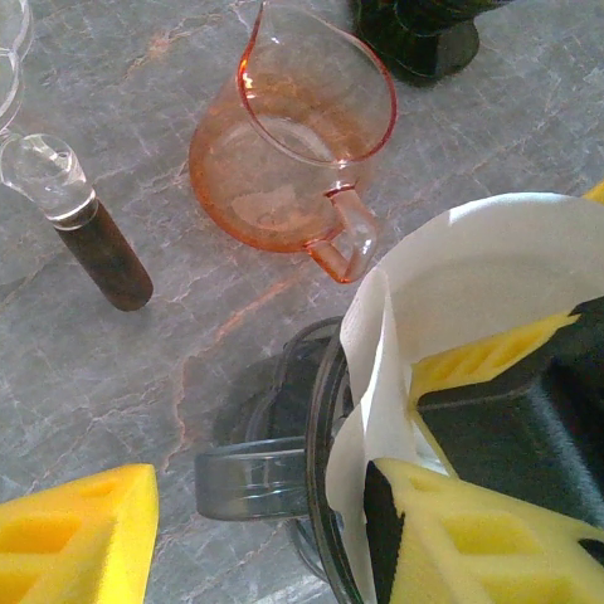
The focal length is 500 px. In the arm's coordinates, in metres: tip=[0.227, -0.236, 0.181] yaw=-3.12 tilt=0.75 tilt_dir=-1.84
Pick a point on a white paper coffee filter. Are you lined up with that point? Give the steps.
White paper coffee filter: pixel (487, 258)
Going straight down, the gripper lands at: (249, 481)
Error right in the image ≈ 0.054 m
Error up in the image ≈ 0.048 m
Image right, in the arm's axes = (cos(yaw), sin(yaw)) = (cos(-3.12), sin(-3.12)) = (-1.000, -0.022)
Image up, in the arm's axes = (-sin(yaw), cos(yaw)) = (0.022, -1.000)
Move = error right * image right + error up * image up = 0.054 * (-1.000, -0.022) + 0.048 * (0.022, -1.000) = (-0.053, -0.049) m
New position = tip + move = (0.227, -0.236) + (-0.053, -0.049) = (0.174, -0.285) m
Length of the move = sqrt((-0.053)^2 + (-0.049)^2) = 0.072 m
Lined up (within 0.02 m)? 0.072 >= 0.02, so no
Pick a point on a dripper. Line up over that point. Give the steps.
Dripper: pixel (326, 417)
Going straight down, the gripper lands at: (249, 481)
Error right in the image ≈ 0.015 m
Error up in the image ≈ 0.013 m
Image right, in the arm's axes = (cos(yaw), sin(yaw)) = (cos(-3.12), sin(-3.12)) = (-1.000, -0.022)
Image up, in the arm's axes = (-sin(yaw), cos(yaw)) = (0.022, -1.000)
Move = error right * image right + error up * image up = 0.015 * (-1.000, -0.022) + 0.013 * (0.022, -1.000) = (-0.015, -0.013) m
New position = tip + move = (0.227, -0.236) + (-0.015, -0.013) = (0.212, -0.249) m
Length of the move = sqrt((-0.015)^2 + (-0.013)^2) = 0.01985 m
Lined up already (within 0.02 m)? 0.01985 < 0.02, so yes
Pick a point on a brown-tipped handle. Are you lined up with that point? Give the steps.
Brown-tipped handle: pixel (103, 252)
Going straight down, the gripper lands at: (249, 481)
Error right in the image ≈ -0.038 m
Error up in the image ≈ 0.081 m
Image right, in the arm's axes = (cos(yaw), sin(yaw)) = (cos(-3.12), sin(-3.12)) = (-1.000, -0.022)
Image up, in the arm's axes = (-sin(yaw), cos(yaw)) = (0.022, -1.000)
Move = error right * image right + error up * image up = -0.038 * (-1.000, -0.022) + 0.081 * (0.022, -1.000) = (0.040, -0.080) m
New position = tip + move = (0.227, -0.236) + (0.040, -0.080) = (0.267, -0.316) m
Length of the move = sqrt(0.040^2 + (-0.080)^2) = 0.089 m
Lined up (within 0.02 m)? 0.089 >= 0.02, so no
